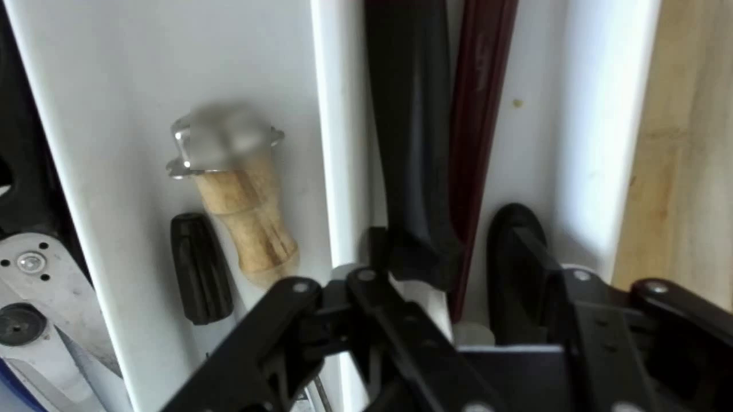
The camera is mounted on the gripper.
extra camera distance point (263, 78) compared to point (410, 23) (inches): 1.6
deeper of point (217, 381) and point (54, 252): point (54, 252)
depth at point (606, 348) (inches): 3.4
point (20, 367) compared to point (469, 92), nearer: point (469, 92)
